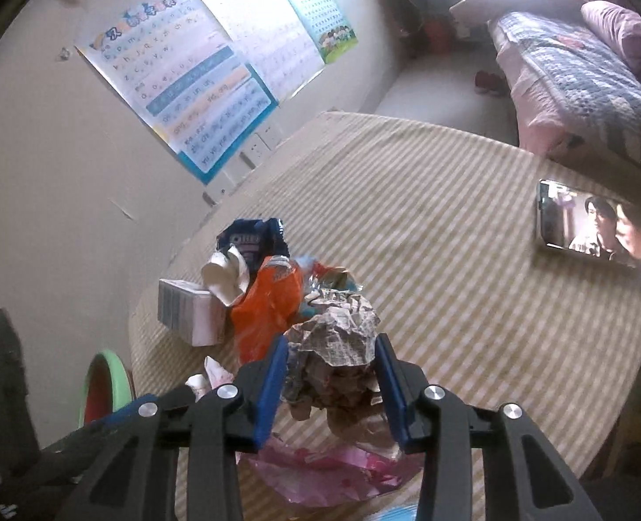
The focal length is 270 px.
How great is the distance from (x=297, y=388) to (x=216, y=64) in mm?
859

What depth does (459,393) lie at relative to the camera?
0.459 feet

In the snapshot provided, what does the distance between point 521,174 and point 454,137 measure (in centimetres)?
9.8

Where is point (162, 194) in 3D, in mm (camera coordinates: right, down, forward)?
(-398, -171, 583)

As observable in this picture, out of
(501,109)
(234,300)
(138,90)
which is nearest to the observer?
(234,300)

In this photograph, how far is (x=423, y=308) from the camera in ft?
0.604

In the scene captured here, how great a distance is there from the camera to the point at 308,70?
0.891 meters

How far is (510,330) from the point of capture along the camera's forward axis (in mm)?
143

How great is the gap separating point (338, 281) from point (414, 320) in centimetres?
6.2

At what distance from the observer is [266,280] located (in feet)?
0.594

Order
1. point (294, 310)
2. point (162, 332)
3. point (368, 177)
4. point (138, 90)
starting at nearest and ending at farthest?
point (294, 310), point (368, 177), point (162, 332), point (138, 90)

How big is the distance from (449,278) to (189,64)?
0.803m

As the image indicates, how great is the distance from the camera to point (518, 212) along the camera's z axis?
0.183 m

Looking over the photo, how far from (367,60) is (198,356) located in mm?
1583

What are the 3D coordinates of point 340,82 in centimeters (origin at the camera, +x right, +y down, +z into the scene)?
(8.4, -82.9, 105.5)

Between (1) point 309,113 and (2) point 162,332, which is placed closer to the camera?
(2) point 162,332

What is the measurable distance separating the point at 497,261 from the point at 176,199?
27.21 inches

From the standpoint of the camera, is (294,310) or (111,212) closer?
(294,310)

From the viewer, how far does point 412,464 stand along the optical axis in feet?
0.331

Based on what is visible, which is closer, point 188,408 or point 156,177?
point 188,408

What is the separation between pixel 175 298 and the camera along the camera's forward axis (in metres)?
0.248

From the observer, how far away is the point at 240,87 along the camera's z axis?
0.688 metres

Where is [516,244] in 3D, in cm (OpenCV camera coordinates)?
(15.3, -1.5, 17.1)
